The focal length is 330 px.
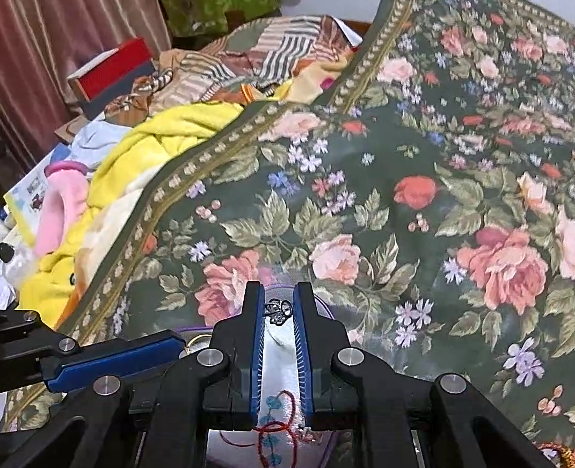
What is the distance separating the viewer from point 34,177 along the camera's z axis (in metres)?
0.679

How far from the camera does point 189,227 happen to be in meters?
0.235

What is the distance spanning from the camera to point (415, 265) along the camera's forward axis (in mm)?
185

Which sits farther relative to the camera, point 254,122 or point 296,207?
point 254,122

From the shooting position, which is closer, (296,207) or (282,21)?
(296,207)

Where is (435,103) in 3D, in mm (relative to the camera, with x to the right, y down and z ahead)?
(205, -175, 399)

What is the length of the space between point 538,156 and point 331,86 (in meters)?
0.305

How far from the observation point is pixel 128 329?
0.654 ft

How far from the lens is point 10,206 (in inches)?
24.58

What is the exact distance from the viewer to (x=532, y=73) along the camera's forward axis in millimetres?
388

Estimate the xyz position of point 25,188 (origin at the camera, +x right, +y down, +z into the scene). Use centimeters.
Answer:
(-68.2, -10.7, 66.2)

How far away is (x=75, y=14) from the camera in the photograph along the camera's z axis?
43.06 inches

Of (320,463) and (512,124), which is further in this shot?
(512,124)

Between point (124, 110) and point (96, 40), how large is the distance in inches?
40.35

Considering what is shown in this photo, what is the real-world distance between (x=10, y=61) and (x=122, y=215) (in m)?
1.460

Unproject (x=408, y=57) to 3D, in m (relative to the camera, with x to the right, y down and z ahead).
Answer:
(0.181, -0.254, 0.412)

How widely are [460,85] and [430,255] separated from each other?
36.8 cm

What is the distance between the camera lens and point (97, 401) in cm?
6.0

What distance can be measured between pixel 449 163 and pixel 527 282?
10.6 centimetres

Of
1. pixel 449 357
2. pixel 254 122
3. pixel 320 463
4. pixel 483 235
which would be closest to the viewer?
pixel 320 463

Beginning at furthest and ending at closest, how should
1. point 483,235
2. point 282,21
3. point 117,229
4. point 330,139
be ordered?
1. point 282,21
2. point 117,229
3. point 330,139
4. point 483,235

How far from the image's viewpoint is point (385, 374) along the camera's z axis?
7.4 centimetres

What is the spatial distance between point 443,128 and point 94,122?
2.374 ft
